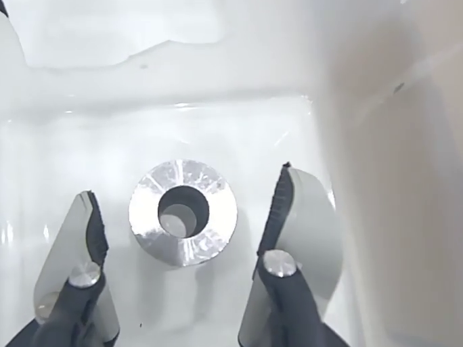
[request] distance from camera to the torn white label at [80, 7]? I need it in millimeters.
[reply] 105
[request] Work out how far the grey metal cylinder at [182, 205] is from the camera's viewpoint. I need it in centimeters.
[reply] 12.0
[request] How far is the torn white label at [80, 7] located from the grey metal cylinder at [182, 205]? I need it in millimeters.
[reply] 75
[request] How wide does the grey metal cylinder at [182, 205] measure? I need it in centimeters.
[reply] 3.8
